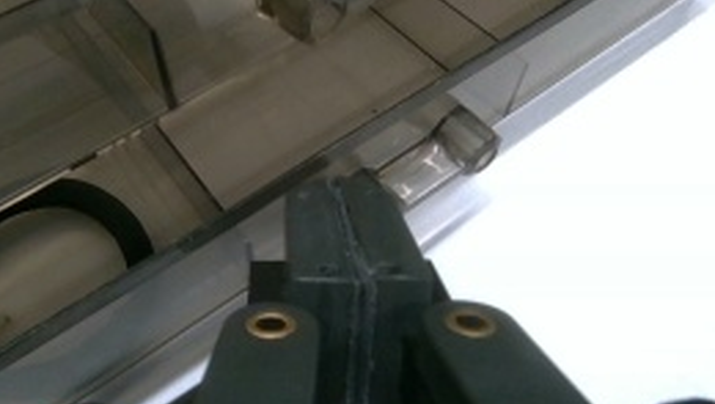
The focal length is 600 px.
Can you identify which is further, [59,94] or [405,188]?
[405,188]

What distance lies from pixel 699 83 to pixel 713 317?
6.4 cm

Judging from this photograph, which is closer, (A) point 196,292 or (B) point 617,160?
(A) point 196,292

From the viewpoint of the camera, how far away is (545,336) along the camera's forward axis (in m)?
0.124

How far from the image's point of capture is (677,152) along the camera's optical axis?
0.495 ft

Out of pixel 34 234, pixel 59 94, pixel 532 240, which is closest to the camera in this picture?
pixel 59 94

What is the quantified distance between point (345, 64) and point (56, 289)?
8.9 centimetres

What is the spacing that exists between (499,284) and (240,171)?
0.059 meters

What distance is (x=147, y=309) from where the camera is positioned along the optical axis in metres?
0.090

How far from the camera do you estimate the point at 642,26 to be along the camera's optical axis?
173mm

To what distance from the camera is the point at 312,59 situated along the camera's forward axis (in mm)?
156

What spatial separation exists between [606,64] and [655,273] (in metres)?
0.059

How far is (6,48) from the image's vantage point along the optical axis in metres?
0.070

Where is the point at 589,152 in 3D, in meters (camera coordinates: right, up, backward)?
(0.054, 0.012, -0.149)

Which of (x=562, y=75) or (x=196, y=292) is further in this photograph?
(x=562, y=75)

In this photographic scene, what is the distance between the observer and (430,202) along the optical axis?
0.135 metres

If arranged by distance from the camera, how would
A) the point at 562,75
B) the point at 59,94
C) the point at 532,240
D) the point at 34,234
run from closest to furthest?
1. the point at 59,94
2. the point at 34,234
3. the point at 532,240
4. the point at 562,75

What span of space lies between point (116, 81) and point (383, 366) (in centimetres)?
5.6

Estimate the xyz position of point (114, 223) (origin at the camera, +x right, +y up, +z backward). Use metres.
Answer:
(-0.049, -0.004, -0.114)

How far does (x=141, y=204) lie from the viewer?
120 millimetres

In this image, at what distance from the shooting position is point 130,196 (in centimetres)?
12.1

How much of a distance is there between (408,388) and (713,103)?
0.130 meters

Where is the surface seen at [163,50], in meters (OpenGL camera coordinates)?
(-0.030, 0.023, -0.088)
